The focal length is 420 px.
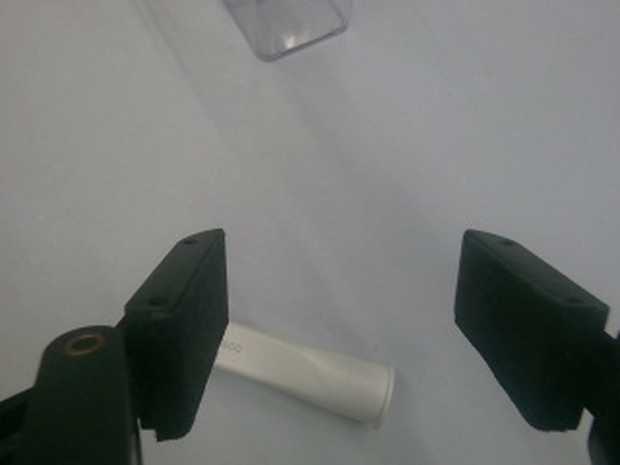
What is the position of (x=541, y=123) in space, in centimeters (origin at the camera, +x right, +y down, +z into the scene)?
(13.2, -6.3, 24.4)

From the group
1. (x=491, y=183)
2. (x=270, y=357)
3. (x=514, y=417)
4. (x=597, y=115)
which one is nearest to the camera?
(x=270, y=357)

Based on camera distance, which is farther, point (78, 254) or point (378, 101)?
point (378, 101)

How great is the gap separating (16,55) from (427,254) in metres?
0.244

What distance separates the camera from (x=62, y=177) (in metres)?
0.205

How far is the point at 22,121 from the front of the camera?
0.694ft

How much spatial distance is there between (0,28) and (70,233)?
5.14 inches

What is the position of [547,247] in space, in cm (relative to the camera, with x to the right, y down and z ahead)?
(12.3, 0.8, 22.1)

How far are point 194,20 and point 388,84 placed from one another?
11.8cm

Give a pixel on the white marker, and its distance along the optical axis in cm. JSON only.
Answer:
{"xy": [303, 372], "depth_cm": 16.7}

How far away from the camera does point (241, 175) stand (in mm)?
215

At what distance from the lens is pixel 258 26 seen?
0.244 m

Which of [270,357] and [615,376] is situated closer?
[615,376]

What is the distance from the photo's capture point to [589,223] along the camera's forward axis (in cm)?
22.8

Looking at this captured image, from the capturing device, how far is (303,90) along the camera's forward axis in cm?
23.4

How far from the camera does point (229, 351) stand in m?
0.169

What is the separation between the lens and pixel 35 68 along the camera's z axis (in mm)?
221

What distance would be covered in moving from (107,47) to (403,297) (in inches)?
8.23
